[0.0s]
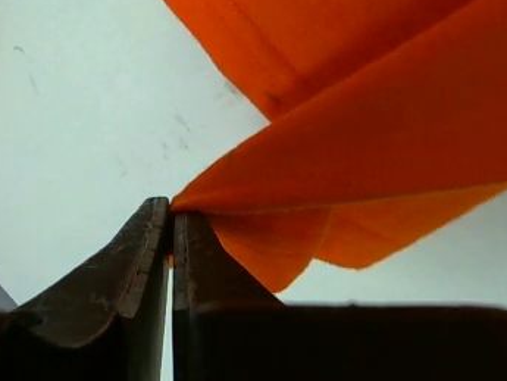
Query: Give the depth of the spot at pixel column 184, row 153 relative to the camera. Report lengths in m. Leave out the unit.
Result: 0.220
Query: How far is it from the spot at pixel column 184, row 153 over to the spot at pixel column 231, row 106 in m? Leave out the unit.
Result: 0.035
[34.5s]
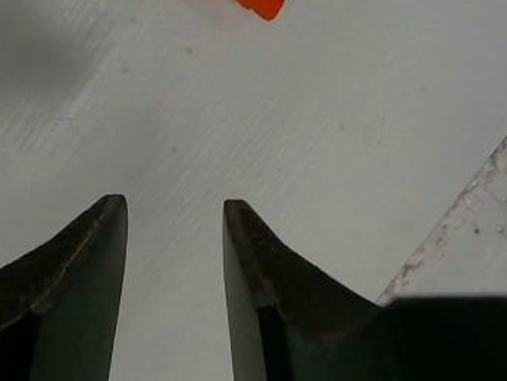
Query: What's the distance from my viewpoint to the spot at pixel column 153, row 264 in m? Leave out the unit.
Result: 0.241
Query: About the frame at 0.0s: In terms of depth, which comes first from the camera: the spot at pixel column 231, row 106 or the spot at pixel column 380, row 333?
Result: spot at pixel column 380, row 333
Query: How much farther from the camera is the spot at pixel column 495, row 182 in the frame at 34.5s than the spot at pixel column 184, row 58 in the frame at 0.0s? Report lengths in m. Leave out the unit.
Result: 0.156
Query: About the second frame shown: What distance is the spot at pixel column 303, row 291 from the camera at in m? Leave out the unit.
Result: 0.088
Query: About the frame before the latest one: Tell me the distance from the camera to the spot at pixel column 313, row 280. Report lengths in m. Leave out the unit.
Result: 0.227
